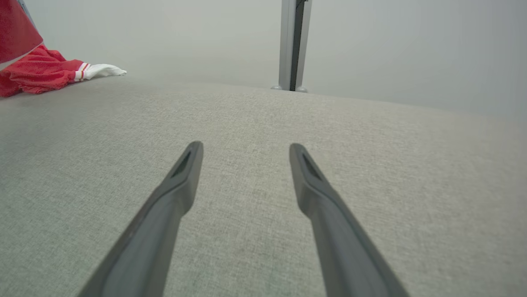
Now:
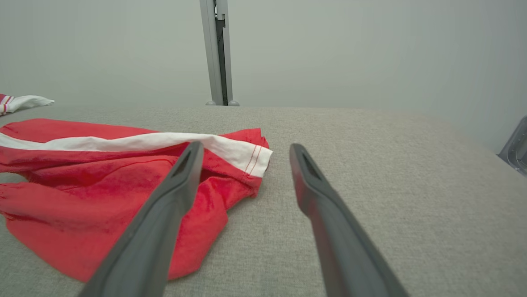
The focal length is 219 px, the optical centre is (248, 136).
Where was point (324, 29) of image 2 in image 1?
[432, 10]
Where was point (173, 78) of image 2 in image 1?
[240, 57]
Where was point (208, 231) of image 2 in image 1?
hidden
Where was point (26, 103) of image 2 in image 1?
[101, 72]
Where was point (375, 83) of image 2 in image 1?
[485, 83]
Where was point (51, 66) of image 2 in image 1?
[124, 37]
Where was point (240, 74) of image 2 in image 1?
[315, 58]
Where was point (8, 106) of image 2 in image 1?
[85, 73]
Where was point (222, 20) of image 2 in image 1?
out of view
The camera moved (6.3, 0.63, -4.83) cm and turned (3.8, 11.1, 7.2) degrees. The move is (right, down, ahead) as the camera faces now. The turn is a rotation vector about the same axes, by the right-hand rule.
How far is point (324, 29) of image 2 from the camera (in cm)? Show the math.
Match in image 1: (432, 10)
Lens distortion: too large to triangulate
Depth ≈ 58.8 cm
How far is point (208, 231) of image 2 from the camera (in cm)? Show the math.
Match in image 1: hidden, so can't triangulate
Depth ≈ 16.9 cm
